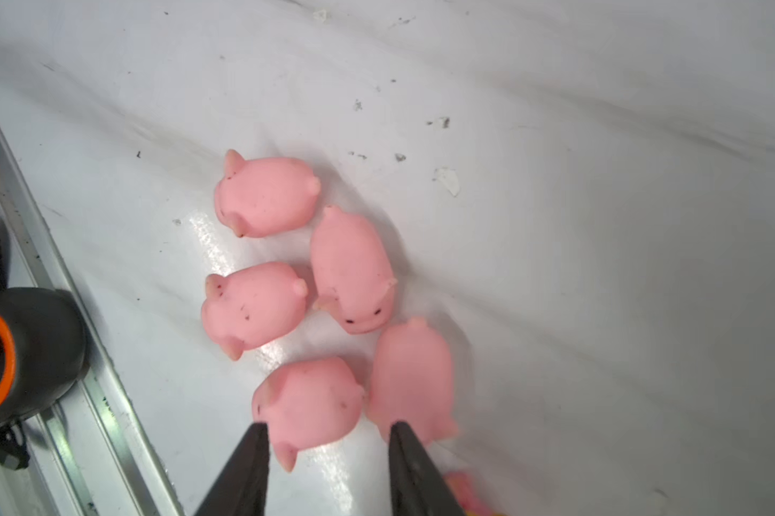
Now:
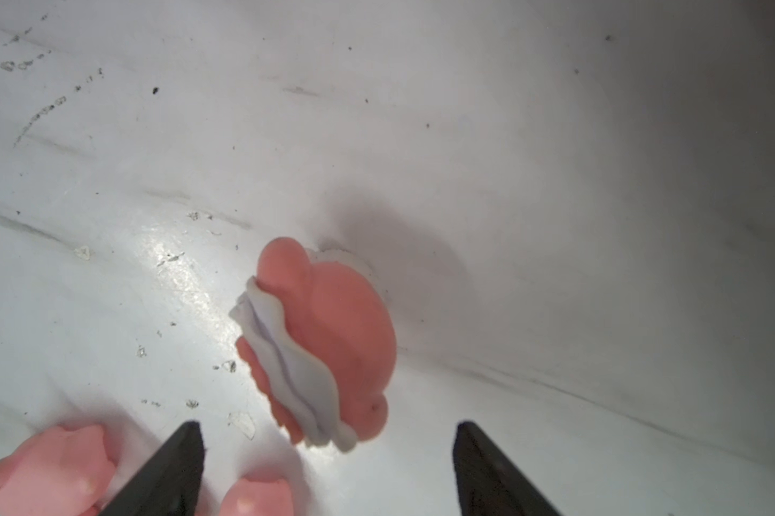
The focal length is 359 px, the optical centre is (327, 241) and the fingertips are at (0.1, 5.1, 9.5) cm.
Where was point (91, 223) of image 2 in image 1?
out of view
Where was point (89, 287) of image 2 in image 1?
[320, 46]
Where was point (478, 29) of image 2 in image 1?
out of view
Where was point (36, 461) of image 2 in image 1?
[266, 161]
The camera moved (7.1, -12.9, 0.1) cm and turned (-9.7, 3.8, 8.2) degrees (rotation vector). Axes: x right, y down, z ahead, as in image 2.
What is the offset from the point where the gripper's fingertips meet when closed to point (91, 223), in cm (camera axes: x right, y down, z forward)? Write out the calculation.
Match in image 1: out of view, so can't triangulate
Depth by eye ~ 14.7 cm
Right of the camera = (x - centre x) * depth / focal length = (91 - 327) * 14.7 / 359 = -9.7 cm
Down from the camera = (y - centre y) * depth / focal length = (223 - 241) * 14.7 / 359 = -0.7 cm
Offset = (right, down, depth) - fingertips = (-9.7, -0.7, 14.7) - (0.1, 5.1, 9.5) = (-9.8, -5.8, 5.2) cm
Is that point where the fingertips would close? no
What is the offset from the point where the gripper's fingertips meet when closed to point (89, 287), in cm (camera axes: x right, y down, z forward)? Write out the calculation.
Match in image 1: (320, 46)
Lens distortion: small
With the camera's turn undone = (320, 46) rotated by (9.7, -3.8, -8.2) degrees = (258, -38)
Parallax in y = -38 - 287 = -325 px
Pixels from centre = -38 - 241 = -279 px
Depth = (focal length * move down - pixels from centre * move ahead) / parallax = (359 * (-12.9) - (-279) * 0.1) / (-325) = (-4631.1 - (-27.9)) / (-325) = -4603.2 / (-325) = 14.2 cm
Right of the camera = (x - centre x) * depth / focal length = (89 - 327) * 14.2 / 359 = -9.4 cm
Down from the camera = (y - centre y) * depth / focal length = (287 - 241) * 14.2 / 359 = 1.8 cm
Offset = (right, down, depth) - fingertips = (-9.4, 1.8, 14.2) - (0.1, 5.1, 9.5) = (-9.5, -3.3, 4.7) cm
Is that point where the fingertips would close? no
